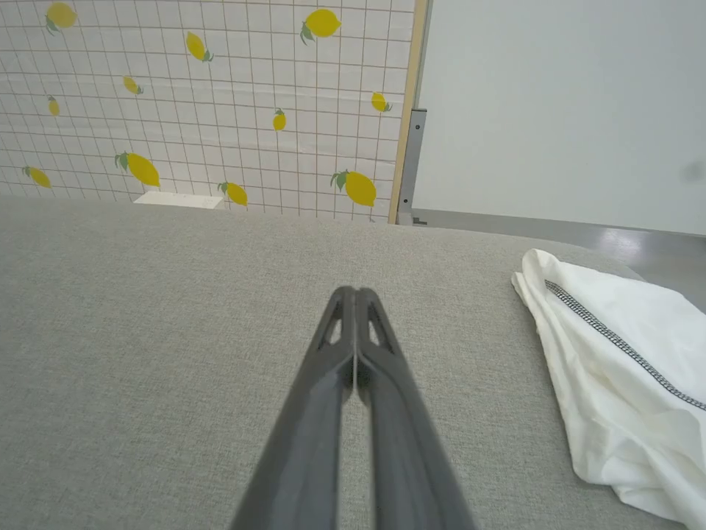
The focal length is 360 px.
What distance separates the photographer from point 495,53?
0.90 meters

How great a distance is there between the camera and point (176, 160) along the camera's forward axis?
952 millimetres

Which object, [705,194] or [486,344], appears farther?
[705,194]

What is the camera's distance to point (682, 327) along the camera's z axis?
298 millimetres

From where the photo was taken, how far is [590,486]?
0.681ft

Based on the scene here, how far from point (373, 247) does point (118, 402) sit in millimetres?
267

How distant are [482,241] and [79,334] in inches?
16.08

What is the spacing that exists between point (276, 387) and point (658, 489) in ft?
0.74

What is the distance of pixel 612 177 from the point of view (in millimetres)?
1049

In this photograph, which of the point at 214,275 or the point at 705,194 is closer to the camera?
the point at 214,275

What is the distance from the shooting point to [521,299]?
1.134 feet

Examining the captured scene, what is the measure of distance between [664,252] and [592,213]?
33.0 centimetres

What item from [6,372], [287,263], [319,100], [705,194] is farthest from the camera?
[705,194]

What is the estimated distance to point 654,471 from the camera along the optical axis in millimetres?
197

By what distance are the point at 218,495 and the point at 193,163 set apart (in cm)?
92.7

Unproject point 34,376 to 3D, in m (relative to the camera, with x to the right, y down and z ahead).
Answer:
(-0.216, 0.076, 0.234)

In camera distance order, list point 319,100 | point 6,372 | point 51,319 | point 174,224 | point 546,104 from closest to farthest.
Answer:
1. point 6,372
2. point 51,319
3. point 174,224
4. point 319,100
5. point 546,104

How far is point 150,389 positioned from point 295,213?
2.621 ft

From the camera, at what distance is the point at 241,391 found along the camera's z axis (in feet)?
0.78

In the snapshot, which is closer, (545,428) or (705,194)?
(545,428)

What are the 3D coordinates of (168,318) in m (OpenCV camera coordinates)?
(-0.147, 0.043, 0.286)

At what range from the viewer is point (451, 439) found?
22.4 centimetres

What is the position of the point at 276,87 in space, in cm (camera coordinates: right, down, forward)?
(-17.5, -40.7, 82.7)
